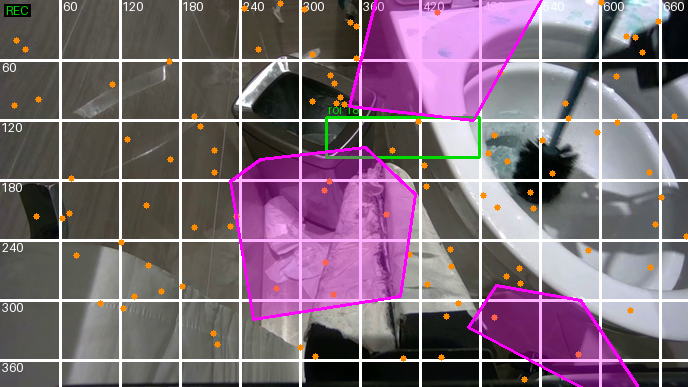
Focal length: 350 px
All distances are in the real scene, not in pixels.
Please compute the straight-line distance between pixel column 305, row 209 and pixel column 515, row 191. Between pixel column 305, row 209 and pixel column 515, row 191, the distance is 0.434 meters.
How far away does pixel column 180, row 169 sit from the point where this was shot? The distance from the camera to pixel column 180, row 169 is 0.449 meters.
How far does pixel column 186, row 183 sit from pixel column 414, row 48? Pixel column 414, row 48 and pixel column 186, row 183 sit about 0.355 meters from each other.
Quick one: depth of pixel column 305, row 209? The depth at pixel column 305, row 209 is 0.807 meters.
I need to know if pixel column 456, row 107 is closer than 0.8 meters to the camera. Yes
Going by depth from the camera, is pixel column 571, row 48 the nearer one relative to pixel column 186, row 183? No
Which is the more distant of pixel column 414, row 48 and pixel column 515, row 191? Of pixel column 414, row 48 and pixel column 515, row 191, the camera is farther from pixel column 515, row 191.
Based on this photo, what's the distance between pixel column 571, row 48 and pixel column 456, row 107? The distance of pixel column 571, row 48 from pixel column 456, row 107 is about 0.248 meters.
